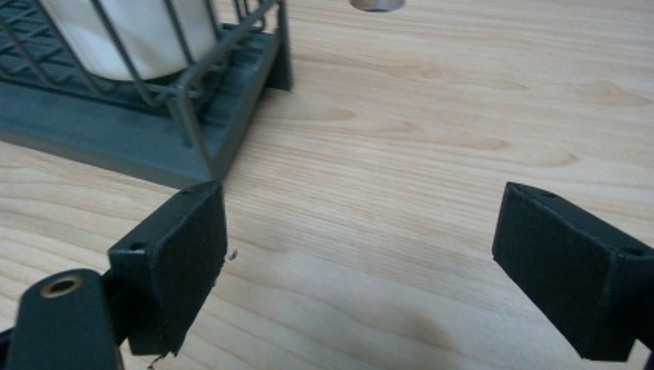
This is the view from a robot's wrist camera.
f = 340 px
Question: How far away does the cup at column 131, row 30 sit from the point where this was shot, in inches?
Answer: 4.7 in

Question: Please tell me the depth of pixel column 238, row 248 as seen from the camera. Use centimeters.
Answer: 14.4 cm

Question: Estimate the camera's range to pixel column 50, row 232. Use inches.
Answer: 6.0 in

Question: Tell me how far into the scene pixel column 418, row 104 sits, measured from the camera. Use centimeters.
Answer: 20.3 cm

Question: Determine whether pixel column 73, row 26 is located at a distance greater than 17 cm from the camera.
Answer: nope

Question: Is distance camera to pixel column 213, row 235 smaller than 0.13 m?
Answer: yep

